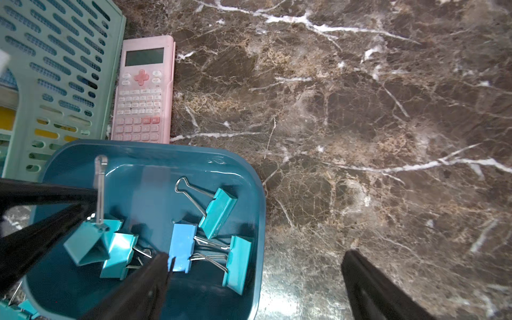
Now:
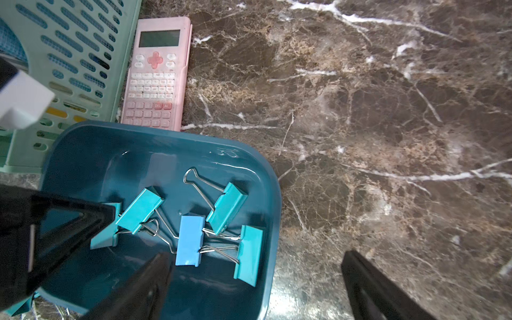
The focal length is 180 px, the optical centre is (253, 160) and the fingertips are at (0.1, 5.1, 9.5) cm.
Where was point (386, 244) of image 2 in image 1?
[368, 233]
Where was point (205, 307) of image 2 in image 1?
[201, 310]
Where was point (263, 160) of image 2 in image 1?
[246, 165]
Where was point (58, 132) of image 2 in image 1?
[50, 153]
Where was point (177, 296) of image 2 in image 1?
[173, 301]
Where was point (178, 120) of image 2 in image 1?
[167, 133]
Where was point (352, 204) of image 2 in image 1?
[334, 199]
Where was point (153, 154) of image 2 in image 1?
[145, 167]
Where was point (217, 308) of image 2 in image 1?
[212, 311]
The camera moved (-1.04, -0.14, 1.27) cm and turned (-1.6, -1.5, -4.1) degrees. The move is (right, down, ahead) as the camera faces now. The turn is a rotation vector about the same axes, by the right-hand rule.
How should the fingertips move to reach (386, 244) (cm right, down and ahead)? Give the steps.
Same point in image 1: (368, 233)
Lens distortion: small
Corrected for the turn = (368, 233) rotated by (1.6, 1.5, 4.1) degrees = (368, 237)
Parallax in x = 368 - 386 = -18 px
Pixels from centre = 368 - 253 = 115 px
Depth = (focal length * move right - pixels from centre * move ahead) / parallax = (180 * (-1.04) - 115 * 1.27) / (-18) = (-187.2 - 146.05) / (-18) = -333.25 / (-18) = 18.5 cm
Right of the camera ~ 13.7 cm
Down from the camera ~ 8.1 cm
Offset = (right, down, depth) - fingertips = (13.7, 8.1, 18.5) - (0.1, 5.1, 9.5) = (13.6, 3.0, 9.0) cm
Between the fingers? no
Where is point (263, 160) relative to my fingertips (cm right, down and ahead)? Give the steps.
Same point in image 1: (246, 165)
Lens distortion: small, but non-square pixels can throw off triangulation
Estimated depth ~ 15.3 cm
Right of the camera = (x - centre x) * depth / focal length = (263 - 253) * 15.3 / 180 = 0.8 cm
Down from the camera = (y - centre y) * depth / focal length = (160 - 160) * 15.3 / 180 = 0.0 cm
Offset = (right, down, depth) - fingertips = (0.8, 0.0, 15.3) - (0.1, 5.1, 9.5) = (0.7, -5.1, 5.8) cm
Between the fingers? no
